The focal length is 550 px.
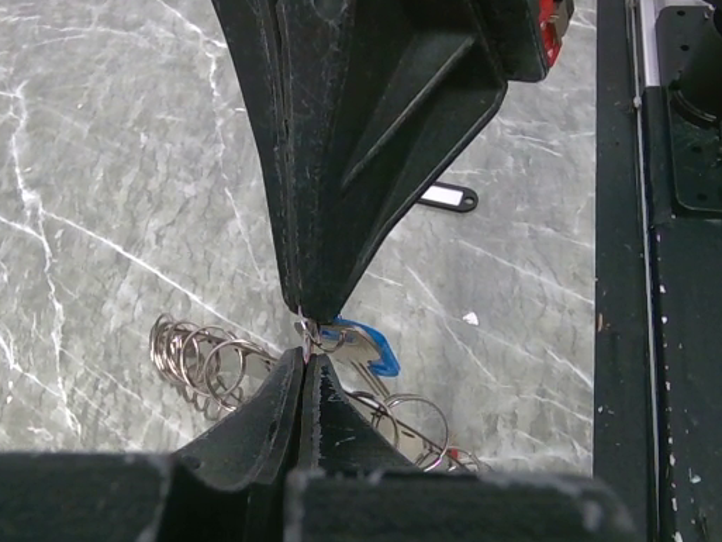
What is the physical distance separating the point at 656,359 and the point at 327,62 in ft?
0.970

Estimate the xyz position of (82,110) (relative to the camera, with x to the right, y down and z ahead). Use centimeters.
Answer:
(-24.9, -14.4, 48.5)

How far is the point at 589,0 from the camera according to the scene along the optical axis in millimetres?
488

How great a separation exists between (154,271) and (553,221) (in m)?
0.279

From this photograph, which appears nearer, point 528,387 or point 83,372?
point 528,387

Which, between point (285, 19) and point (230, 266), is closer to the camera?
point (285, 19)

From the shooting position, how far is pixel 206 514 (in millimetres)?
41

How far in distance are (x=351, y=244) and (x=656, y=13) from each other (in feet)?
1.486

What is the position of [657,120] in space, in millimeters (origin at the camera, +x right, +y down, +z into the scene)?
(211, -107, 408)

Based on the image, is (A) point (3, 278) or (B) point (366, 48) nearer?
(B) point (366, 48)

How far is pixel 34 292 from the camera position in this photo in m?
0.389

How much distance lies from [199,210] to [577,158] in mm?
278

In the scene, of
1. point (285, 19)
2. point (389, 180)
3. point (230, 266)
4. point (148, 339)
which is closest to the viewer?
point (285, 19)

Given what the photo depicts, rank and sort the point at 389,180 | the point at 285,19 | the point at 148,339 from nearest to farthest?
the point at 285,19
the point at 389,180
the point at 148,339

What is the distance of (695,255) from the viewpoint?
350 millimetres

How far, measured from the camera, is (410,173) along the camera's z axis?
148 millimetres

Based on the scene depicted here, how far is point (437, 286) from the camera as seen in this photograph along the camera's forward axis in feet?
1.179

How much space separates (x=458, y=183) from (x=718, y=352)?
191 millimetres

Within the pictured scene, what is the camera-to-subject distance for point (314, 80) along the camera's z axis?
0.368 ft

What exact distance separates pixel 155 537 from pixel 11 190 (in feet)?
1.647

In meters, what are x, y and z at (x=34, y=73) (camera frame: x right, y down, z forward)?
(-0.314, -0.190, 0.520)

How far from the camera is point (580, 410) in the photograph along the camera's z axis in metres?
0.311

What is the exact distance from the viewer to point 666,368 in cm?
31.7
